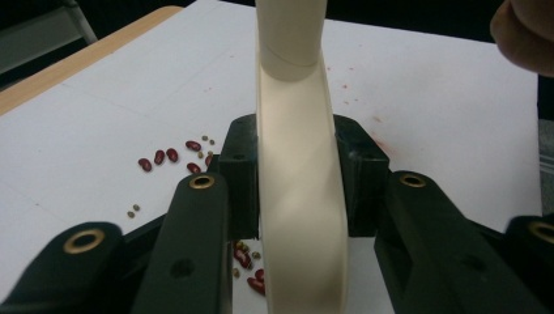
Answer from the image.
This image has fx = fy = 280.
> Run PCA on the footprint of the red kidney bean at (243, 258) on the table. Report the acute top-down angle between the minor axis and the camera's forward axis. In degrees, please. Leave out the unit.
44
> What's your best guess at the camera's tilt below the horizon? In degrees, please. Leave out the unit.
48
